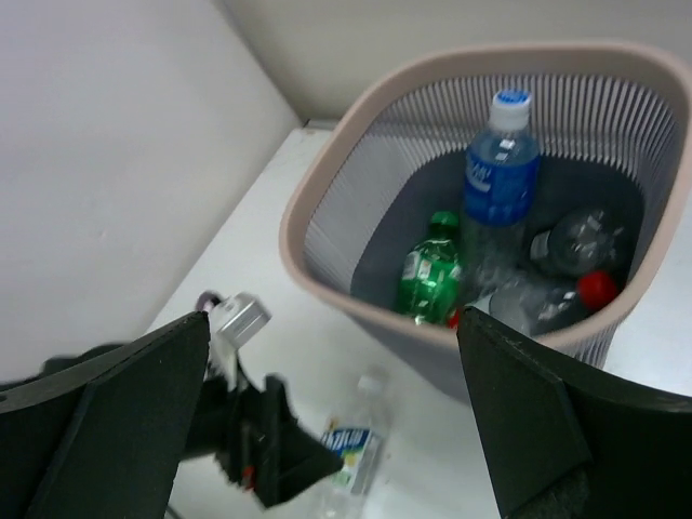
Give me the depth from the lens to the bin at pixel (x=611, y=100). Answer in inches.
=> About 12.2 inches.
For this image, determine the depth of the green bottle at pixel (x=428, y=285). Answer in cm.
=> The green bottle at pixel (x=428, y=285) sits about 44.0 centimeters away.
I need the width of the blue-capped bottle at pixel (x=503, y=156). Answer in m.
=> I'd put it at 0.068 meters.
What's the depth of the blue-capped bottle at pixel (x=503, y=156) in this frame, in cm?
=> 37.0 centimeters or so.
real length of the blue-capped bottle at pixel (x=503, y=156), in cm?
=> Roughly 19.3 centimeters.
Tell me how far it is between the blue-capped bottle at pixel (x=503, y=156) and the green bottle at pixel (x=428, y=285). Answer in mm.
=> Roughly 146 millimeters in a straight line.
